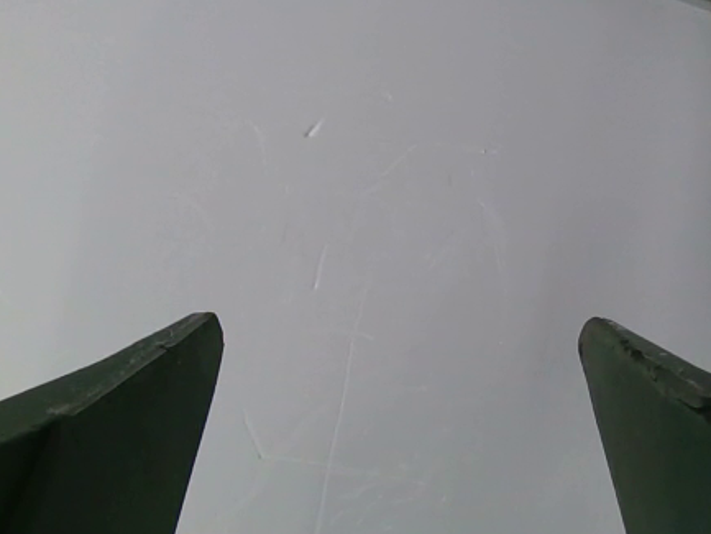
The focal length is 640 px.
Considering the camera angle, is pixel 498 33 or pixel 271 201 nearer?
pixel 271 201

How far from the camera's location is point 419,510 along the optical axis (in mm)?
402

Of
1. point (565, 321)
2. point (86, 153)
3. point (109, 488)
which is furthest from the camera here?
point (565, 321)

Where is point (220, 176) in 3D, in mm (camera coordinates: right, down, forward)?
(-83, -56, 403)

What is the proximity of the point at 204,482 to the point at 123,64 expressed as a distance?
10.11 inches

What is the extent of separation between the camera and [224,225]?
1.316 feet

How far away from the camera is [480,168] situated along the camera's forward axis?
16.73 inches

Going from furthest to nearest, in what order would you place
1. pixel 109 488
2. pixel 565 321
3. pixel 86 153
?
1. pixel 565 321
2. pixel 86 153
3. pixel 109 488

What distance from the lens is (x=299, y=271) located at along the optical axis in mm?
405

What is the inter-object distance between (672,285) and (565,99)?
14.9cm

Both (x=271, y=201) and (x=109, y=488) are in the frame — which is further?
(x=271, y=201)

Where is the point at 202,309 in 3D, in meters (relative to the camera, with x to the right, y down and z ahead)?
(-0.092, 0.026, 0.396)

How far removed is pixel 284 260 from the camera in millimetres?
404

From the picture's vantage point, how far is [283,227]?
0.406 m

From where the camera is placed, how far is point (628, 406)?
0.389 feet

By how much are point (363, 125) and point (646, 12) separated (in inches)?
9.05

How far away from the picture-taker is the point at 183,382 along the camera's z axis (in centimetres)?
12.9

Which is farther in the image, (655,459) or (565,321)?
(565,321)

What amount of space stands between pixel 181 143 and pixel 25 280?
4.69 inches

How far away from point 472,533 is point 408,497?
0.157ft

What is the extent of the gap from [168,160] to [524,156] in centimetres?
23.2

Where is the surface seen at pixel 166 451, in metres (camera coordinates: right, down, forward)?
(-0.034, 0.034, 0.121)

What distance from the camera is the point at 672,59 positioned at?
44.6cm
